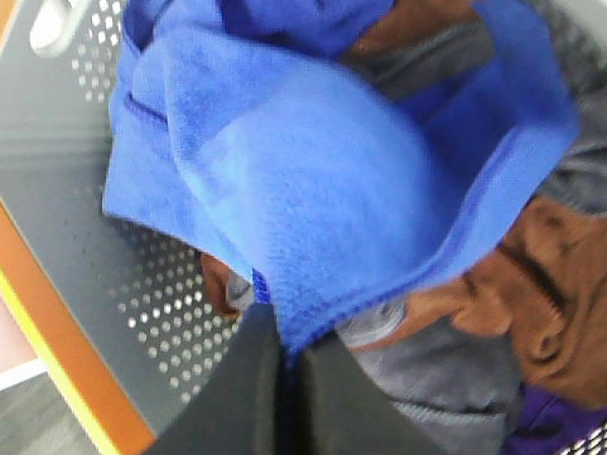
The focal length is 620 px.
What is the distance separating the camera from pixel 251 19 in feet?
1.194

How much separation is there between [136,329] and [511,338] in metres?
0.207

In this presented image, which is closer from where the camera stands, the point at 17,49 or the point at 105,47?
the point at 17,49

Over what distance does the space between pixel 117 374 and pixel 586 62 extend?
288mm

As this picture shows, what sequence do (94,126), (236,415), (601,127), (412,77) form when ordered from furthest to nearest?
(94,126) → (412,77) → (601,127) → (236,415)

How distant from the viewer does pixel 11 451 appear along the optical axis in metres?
1.607

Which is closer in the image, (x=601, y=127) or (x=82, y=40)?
(x=601, y=127)

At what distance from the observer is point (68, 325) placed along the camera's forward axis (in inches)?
12.74

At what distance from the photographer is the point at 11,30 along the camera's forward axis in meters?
0.322

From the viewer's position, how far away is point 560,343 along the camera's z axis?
0.339 m

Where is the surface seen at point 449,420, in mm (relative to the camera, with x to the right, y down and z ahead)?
(78, 103, 346)

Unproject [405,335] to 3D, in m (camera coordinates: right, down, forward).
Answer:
(0.058, 0.061, 0.363)

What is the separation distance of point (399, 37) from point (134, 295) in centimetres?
21.7

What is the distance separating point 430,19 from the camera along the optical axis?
34.6cm

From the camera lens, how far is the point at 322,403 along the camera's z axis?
3.28 inches

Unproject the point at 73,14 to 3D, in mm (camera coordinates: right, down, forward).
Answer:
(-133, -123, 351)

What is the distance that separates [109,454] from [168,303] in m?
0.110

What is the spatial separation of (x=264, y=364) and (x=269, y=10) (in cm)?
30.4

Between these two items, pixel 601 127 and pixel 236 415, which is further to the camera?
pixel 601 127

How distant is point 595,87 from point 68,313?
0.294 metres

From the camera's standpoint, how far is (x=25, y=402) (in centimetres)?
156.6

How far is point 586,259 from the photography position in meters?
0.335

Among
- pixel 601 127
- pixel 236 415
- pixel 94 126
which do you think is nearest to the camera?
pixel 236 415
